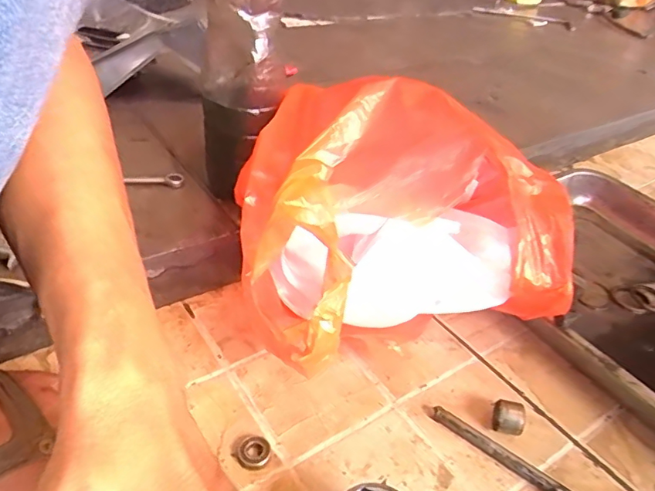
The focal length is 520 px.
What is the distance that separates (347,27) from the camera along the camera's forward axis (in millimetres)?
1394

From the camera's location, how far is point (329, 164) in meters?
0.465

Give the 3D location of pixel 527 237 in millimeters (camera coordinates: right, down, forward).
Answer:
(162, -7, 417)

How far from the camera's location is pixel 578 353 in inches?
17.46

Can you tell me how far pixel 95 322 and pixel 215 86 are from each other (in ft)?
1.262

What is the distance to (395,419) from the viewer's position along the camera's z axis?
410mm

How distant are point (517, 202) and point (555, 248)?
48mm

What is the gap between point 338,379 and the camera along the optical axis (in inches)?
17.07

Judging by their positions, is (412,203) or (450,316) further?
(450,316)

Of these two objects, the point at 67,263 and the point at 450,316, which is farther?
the point at 450,316

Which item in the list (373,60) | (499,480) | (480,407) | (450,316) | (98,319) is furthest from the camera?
(373,60)

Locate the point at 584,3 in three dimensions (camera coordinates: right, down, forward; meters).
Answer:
(1.058, -0.998, 2.129)

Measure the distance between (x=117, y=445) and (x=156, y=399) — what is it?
0.085 ft

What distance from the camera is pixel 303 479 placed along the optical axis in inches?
14.28

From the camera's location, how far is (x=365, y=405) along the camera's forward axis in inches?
16.40

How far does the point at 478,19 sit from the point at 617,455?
175.3 centimetres

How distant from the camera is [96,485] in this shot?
187 mm

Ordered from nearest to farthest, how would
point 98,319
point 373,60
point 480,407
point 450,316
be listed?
point 98,319
point 480,407
point 450,316
point 373,60

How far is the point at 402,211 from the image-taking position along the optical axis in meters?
0.422

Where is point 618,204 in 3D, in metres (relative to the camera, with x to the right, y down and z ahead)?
(0.371, -0.052, 0.660)

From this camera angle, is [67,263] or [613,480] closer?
[67,263]

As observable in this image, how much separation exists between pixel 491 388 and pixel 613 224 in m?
0.349

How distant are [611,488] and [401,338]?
18.7cm
